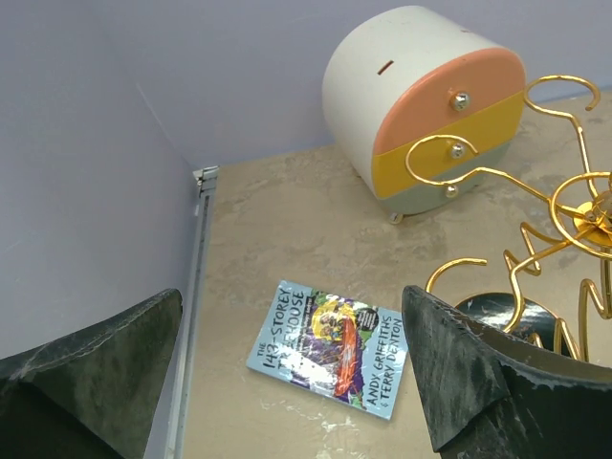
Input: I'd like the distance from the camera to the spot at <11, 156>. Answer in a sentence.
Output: The camera is separated from the spot at <11, 156> by 362 millimetres.
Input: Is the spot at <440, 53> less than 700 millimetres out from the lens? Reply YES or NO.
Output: YES
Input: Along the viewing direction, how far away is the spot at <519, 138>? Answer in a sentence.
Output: From where the picture was taken, the spot at <519, 138> is about 656 millimetres away.
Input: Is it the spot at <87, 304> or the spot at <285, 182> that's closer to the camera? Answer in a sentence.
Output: Between the spot at <87, 304> and the spot at <285, 182>, the lens is nearest to the spot at <87, 304>.
